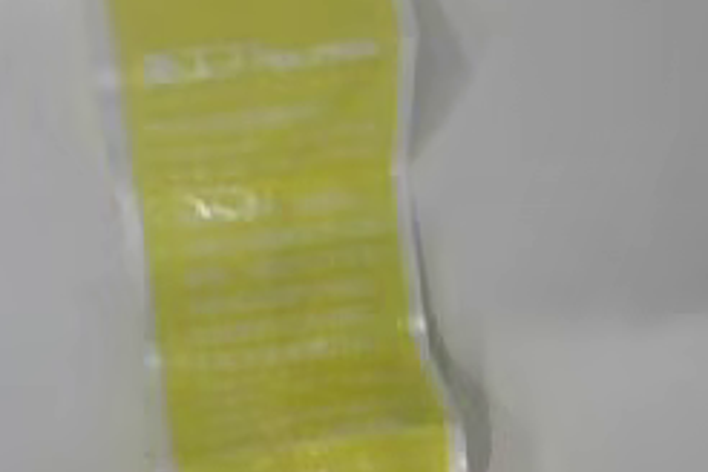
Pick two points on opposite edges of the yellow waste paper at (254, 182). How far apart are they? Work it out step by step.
Real size ~ 3.5 cm
Edge pixels: (132, 197), (398, 165)
Size in pixels = sqrt((398 - 132)**2 + (197 - 165)**2) = 268 px
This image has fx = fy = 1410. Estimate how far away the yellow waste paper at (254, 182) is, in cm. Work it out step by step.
Distance from the camera = focal length * real size / size in pixels = 1410 * 3.5 / 268 = 18.4 cm
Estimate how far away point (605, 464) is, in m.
0.20
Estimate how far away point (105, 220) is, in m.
0.18
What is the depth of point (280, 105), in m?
0.17
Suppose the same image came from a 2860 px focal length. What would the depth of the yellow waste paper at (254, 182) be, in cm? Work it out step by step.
Distance from the camera = focal length * real size / size in pixels = 2860 * 3.5 / 268 = 37.4 cm
